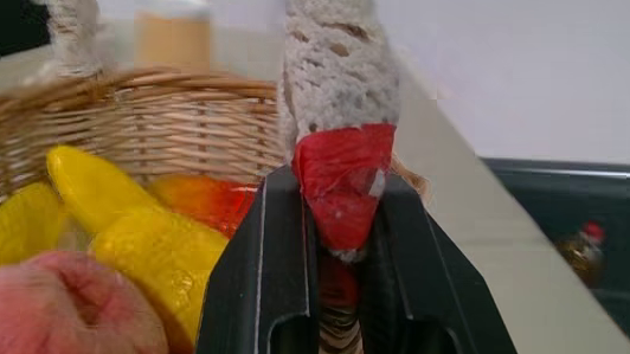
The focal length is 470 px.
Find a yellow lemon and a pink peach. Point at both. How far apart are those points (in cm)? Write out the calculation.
Yellow lemon: at (97, 192), depth: about 20.9 cm
Pink peach: at (46, 348), depth: about 11.5 cm
Gap in the image plane: about 3.9 cm
Depth gap = 20.9 - 11.5 = 9.4 cm
Straight-line distance = sqrt(gap in the image plane^2 + depth gap^2) = sqrt(3.9^2 + 9.4^2) = 10.2 cm
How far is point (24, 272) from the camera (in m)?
0.134
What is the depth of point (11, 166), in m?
0.230
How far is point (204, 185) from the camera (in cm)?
26.5
